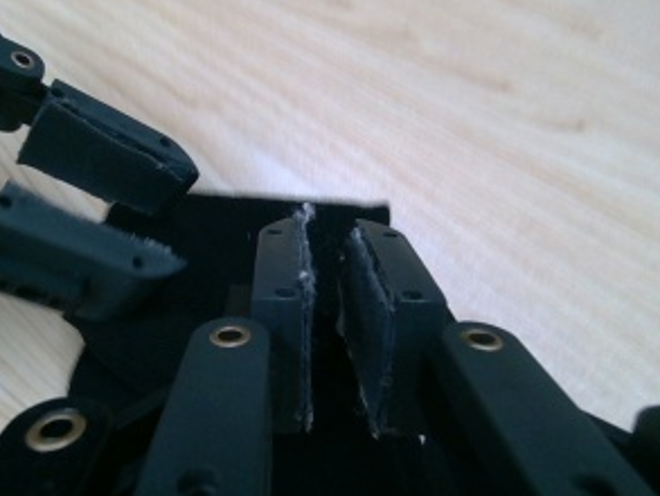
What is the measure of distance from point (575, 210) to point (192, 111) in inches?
5.79

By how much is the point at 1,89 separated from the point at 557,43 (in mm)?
219

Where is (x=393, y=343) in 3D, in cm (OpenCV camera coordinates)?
(0.9, 1.4, 7.5)

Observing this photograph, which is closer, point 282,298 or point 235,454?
point 235,454

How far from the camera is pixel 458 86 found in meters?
0.207

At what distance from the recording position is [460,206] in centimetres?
17.4

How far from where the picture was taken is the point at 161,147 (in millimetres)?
122

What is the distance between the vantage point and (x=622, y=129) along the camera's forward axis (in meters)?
0.198

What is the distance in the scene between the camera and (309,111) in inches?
7.70

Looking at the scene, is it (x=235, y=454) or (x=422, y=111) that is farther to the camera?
(x=422, y=111)

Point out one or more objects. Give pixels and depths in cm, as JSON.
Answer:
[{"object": "black cloth", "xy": [217, 231], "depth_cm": 15.7}]

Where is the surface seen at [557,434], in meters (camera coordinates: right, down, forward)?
(0.023, 0.019, 0.053)

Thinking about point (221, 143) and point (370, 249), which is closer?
point (370, 249)

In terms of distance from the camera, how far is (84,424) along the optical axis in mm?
54

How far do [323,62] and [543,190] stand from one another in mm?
104

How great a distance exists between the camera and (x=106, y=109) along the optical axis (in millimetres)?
119

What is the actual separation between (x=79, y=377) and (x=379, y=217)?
0.343ft

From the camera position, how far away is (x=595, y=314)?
0.155m
